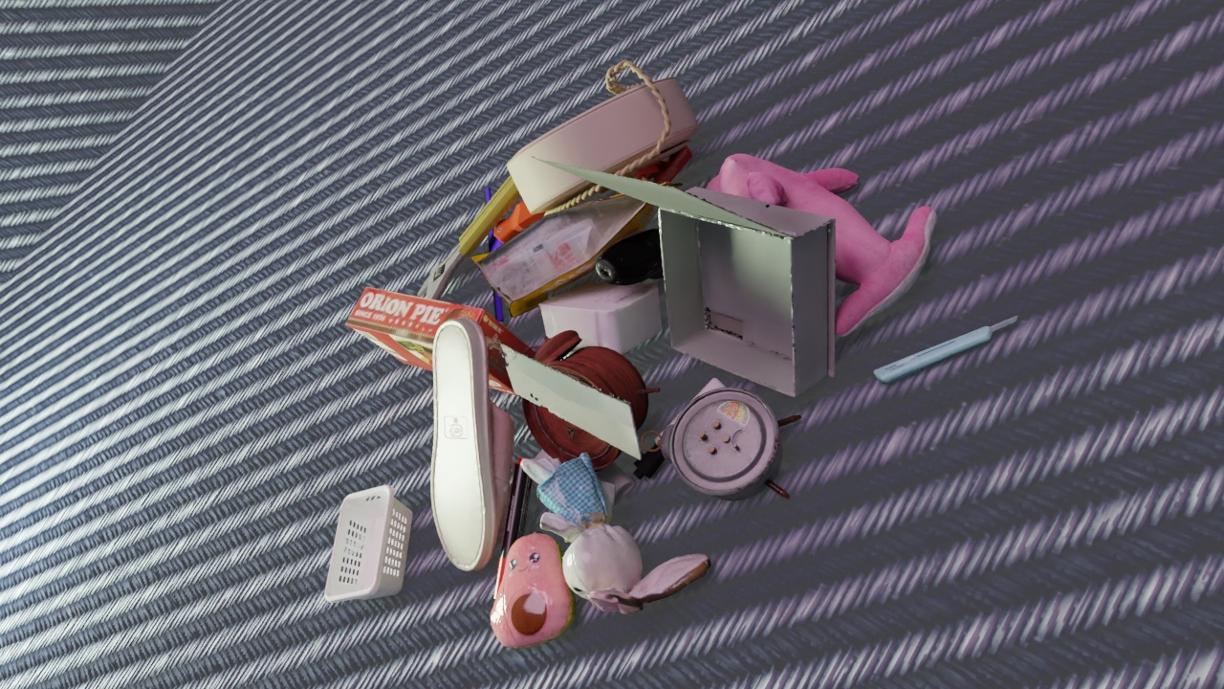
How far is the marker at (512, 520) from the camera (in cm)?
91.4
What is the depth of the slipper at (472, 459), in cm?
94.1
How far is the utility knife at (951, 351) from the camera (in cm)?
76.8
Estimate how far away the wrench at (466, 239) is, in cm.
116.9
